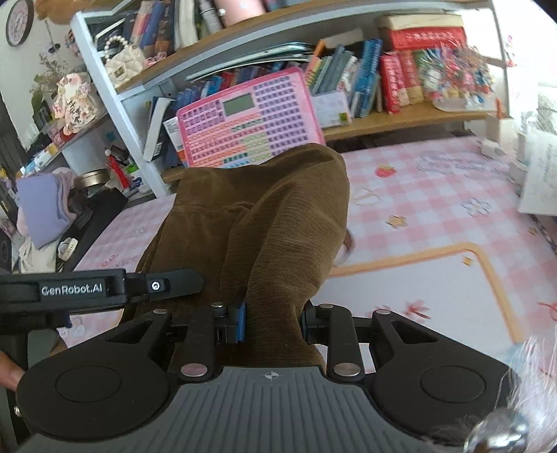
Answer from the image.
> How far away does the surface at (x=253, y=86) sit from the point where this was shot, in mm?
503
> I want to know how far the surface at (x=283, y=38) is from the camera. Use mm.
497
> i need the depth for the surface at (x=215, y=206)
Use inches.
7.2
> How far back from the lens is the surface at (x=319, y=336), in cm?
9.4
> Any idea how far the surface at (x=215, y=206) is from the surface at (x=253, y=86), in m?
0.439
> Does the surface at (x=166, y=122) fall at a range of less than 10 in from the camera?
no
